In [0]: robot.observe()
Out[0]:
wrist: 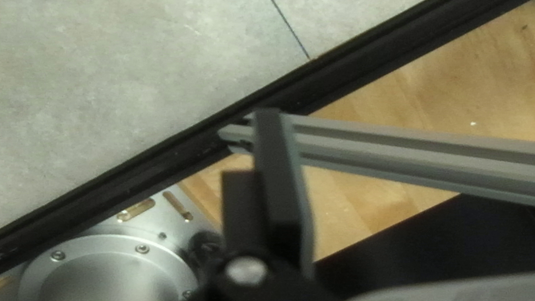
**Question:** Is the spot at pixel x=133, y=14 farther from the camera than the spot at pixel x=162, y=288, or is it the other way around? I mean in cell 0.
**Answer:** The spot at pixel x=162, y=288 is the more distant one.

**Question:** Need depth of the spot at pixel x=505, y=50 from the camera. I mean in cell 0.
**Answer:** Roughly 419 millimetres.

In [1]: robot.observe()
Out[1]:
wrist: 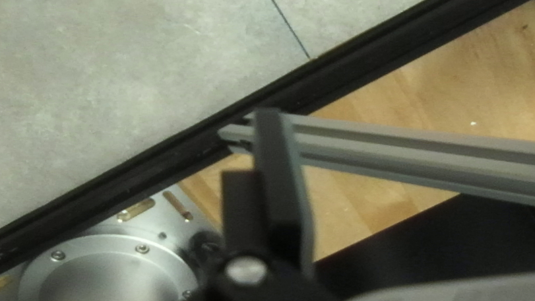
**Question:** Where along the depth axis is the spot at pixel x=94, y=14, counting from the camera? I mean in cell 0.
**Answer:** Estimated at 373 millimetres.

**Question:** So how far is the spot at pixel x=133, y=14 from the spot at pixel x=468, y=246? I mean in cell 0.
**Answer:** The distance is about 338 millimetres.

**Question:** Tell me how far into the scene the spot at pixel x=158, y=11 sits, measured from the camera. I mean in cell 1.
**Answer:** About 376 millimetres from the camera.

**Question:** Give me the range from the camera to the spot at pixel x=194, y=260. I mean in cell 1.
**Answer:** Around 499 millimetres.

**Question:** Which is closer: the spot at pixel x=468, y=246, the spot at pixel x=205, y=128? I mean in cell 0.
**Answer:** The nearer one is the spot at pixel x=205, y=128.

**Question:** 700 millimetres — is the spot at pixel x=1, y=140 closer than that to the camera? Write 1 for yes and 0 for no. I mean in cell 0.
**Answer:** 1

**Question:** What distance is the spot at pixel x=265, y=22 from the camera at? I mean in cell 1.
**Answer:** The camera is 387 millimetres from the spot at pixel x=265, y=22.

